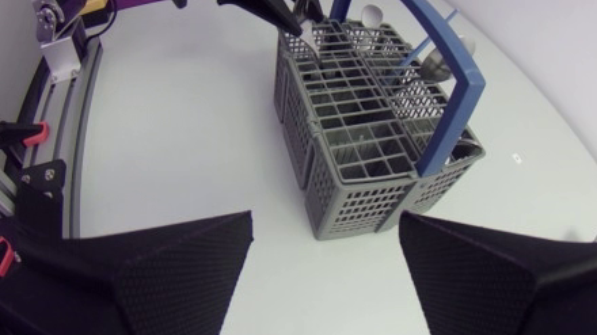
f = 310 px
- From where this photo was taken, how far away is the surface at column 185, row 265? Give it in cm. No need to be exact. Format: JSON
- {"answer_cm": 6}
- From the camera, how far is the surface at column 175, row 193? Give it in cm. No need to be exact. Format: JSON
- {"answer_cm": 32}
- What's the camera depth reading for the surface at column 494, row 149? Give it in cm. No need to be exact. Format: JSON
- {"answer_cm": 41}
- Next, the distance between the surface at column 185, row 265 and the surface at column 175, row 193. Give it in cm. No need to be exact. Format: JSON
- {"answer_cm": 28}
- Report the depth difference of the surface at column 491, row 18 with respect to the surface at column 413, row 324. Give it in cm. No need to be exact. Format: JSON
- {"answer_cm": 35}
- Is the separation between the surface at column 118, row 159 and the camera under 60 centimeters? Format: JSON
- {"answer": true}
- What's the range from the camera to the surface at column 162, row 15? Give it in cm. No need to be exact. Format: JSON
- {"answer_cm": 53}
